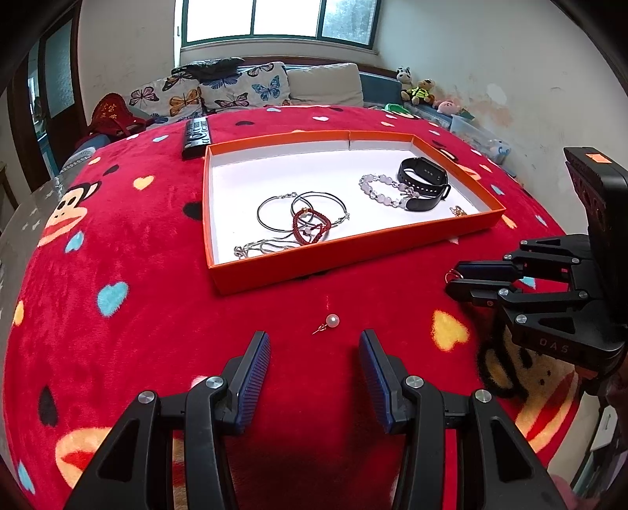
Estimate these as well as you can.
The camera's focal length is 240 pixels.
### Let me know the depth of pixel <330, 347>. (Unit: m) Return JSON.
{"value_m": 0.138}

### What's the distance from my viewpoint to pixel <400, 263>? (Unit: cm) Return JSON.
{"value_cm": 18.3}

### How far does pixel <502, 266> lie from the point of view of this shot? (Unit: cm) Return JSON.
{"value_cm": 14.6}

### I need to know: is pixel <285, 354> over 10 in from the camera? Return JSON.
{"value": false}

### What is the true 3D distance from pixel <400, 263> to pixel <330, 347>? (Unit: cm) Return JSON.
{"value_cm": 9.1}

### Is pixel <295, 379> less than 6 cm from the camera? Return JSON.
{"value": false}

